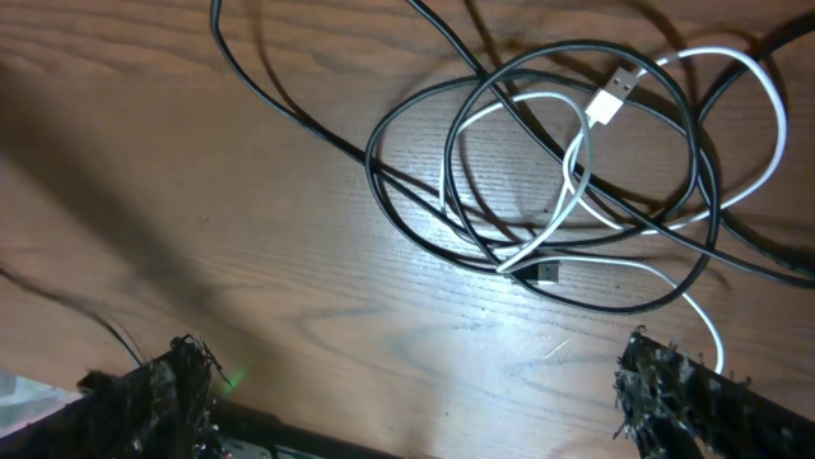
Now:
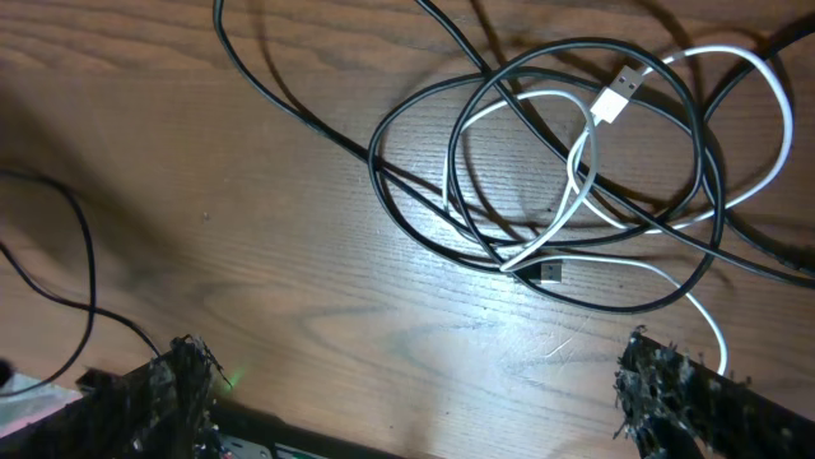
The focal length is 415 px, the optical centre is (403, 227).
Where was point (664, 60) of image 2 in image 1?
[657, 62]
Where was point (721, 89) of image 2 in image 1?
[715, 91]
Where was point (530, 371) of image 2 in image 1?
[528, 372]
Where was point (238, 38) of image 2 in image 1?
[236, 42]
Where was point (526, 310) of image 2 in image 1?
[524, 311]
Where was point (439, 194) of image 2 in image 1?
[436, 195]
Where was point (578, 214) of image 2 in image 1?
[574, 215]
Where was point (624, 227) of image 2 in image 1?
[620, 228]
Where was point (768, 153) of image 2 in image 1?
[763, 154]
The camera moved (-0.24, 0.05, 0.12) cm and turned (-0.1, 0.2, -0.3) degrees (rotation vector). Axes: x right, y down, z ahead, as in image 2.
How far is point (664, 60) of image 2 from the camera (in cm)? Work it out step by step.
Match in image 1: (657, 62)
Lens distortion: small
Corrected for the turn = (657, 62) rotated by (0.1, -0.2, 0.3) degrees = (656, 63)
Disparity in x = 656 - 664 = -8 px, too small to triangulate
Depth by eye ≈ 20.0 cm
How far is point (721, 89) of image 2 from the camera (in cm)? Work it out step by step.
Match in image 1: (715, 91)
Lens distortion: small
Corrected for the turn = (715, 91) rotated by (0.1, -0.2, 0.3) degrees = (714, 92)
Disparity in x = 714 - 721 = -7 px, too small to triangulate
Depth by eye ≈ 19.8 cm
